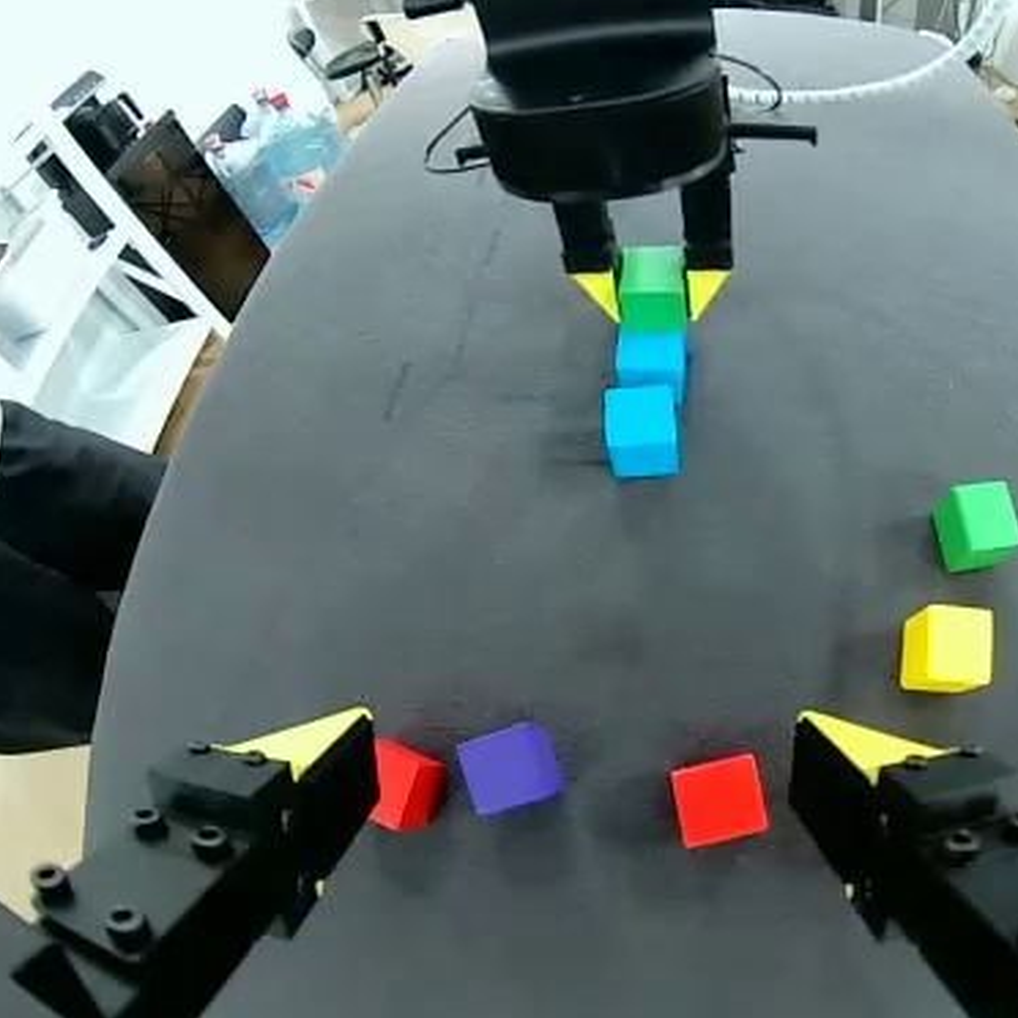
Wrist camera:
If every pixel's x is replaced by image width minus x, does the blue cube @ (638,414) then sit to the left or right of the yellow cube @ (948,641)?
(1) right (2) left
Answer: (1) right
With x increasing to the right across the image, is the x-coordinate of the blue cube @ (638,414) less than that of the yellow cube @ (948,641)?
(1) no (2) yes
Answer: (2) yes
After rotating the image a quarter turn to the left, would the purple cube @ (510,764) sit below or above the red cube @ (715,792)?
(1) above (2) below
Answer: (2) below
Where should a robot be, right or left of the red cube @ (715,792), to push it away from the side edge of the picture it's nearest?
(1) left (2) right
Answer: (2) right
